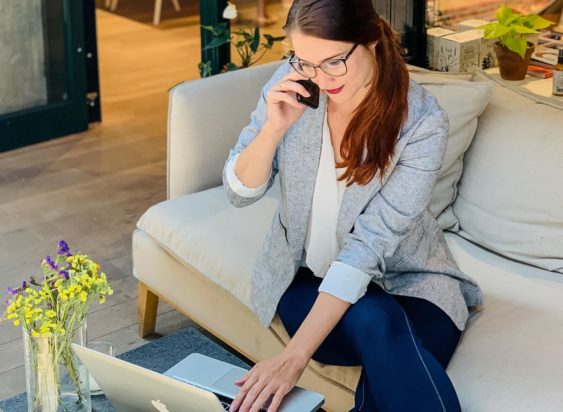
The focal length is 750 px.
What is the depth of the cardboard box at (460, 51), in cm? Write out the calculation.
Opposite edges: (438, 51), (479, 51)
Physical size ≈ 12.7 cm
Size in the image = 479 - 438 = 41 px
Depth = focal length * physical size / size in the image = 750 * 12.7 / 41 = 232.3 cm
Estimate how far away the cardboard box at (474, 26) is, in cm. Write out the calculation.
Opposite edges: (456, 27), (489, 21)
Physical size ≈ 10.6 cm
Size in the image = sqrt((489 - 456)^2 + (27 - 21)^2) = 34 px
Depth = focal length * physical size / size in the image = 750 * 10.6 / 34 = 233.8 cm
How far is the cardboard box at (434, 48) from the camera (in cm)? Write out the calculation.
Opposite edges: (448, 29), (428, 66)
Physical size ≈ 13.2 cm
Size in the image = sqrt((448 - 428)^2 + (66 - 29)^2) = 42 px
Depth = focal length * physical size / size in the image = 750 * 13.2 / 42 = 235.7 cm
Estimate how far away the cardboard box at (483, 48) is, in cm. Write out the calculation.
Opposite edges: (476, 29), (491, 67)
Physical size ≈ 12.8 cm
Size in the image = sqrt((491 - 476)^2 + (67 - 29)^2) = 41 px
Depth = focal length * physical size / size in the image = 750 * 12.8 / 41 = 234.1 cm
